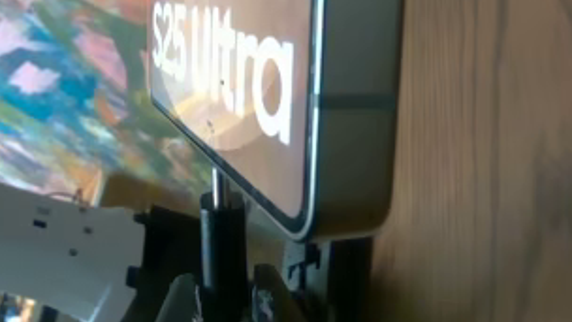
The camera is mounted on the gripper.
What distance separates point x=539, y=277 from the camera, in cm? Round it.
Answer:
Approx. 34 centimeters
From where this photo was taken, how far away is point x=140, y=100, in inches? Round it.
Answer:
Approx. 52 inches
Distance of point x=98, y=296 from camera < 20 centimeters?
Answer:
No
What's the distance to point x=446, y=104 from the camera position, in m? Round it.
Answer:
Approx. 0.45 meters
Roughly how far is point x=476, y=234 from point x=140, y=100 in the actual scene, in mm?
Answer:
Approx. 1050 millimeters
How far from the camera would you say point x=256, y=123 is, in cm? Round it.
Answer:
Approx. 7 centimeters
